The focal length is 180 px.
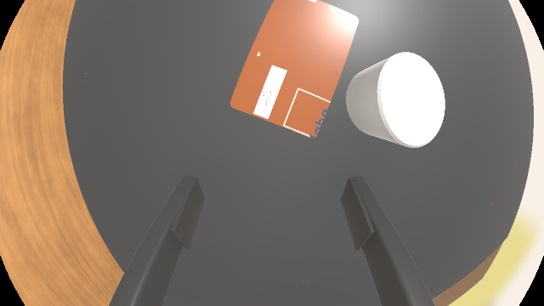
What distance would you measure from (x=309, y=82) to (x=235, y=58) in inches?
1.82

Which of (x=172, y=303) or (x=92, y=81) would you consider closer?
(x=92, y=81)

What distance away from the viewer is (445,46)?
0.08 metres

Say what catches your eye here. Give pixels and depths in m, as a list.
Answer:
- cylinder (398, 100): 0.057 m
- card (296, 65): 0.094 m

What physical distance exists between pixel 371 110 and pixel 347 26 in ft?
0.20

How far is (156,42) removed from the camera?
95 mm

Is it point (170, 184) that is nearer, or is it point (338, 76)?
point (338, 76)

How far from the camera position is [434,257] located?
12.0cm

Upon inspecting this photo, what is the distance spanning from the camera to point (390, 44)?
0.280 feet

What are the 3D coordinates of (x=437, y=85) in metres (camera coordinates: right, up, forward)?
(0.074, 0.030, 0.053)

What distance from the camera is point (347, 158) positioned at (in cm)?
10.4

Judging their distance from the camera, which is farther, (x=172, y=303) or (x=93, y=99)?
(x=172, y=303)

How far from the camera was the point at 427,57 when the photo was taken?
8.3cm

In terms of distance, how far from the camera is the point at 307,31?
3.47 inches

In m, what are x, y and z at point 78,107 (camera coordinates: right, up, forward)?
(-0.211, 0.050, 0.110)

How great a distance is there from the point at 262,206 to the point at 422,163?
120 millimetres

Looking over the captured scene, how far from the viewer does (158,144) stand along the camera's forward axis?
0.11m

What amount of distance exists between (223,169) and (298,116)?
57 millimetres
